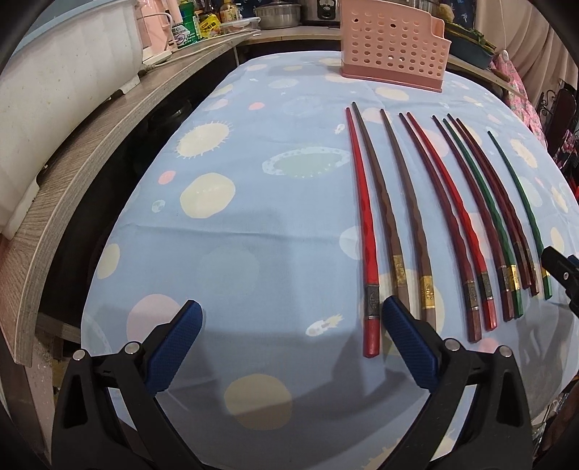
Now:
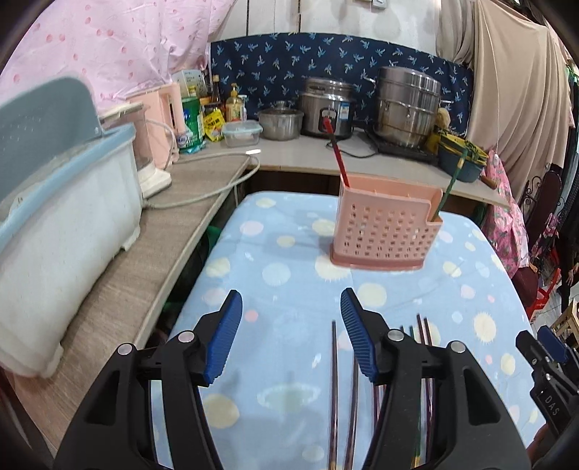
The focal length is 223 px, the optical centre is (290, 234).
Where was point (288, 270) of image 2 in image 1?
[296, 80]
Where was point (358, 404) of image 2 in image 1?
[409, 172]
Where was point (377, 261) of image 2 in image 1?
[392, 73]
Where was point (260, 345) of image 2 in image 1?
[266, 122]
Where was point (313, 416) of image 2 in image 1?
[347, 181]
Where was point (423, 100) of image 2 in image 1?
out of view
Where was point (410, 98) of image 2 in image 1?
out of view
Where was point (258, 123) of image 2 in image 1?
[255, 16]
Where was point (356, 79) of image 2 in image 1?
out of view
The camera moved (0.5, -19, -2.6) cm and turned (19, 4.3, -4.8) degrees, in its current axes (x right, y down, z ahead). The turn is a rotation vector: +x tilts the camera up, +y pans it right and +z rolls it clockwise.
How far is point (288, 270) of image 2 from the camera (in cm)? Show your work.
In image 1: (296, 80)
Lens distortion: too large to triangulate
Depth ≈ 36.7 cm
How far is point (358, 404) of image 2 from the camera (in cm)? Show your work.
In image 1: (409, 172)
Lens distortion: too large to triangulate
Depth ≈ 19.9 cm
